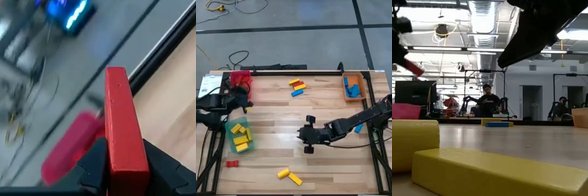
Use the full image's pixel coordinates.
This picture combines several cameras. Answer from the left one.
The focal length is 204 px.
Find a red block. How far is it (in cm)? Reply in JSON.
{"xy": [121, 125], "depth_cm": 9.8}
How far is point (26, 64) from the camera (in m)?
2.815
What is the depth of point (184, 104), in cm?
30.0
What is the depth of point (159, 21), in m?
1.794
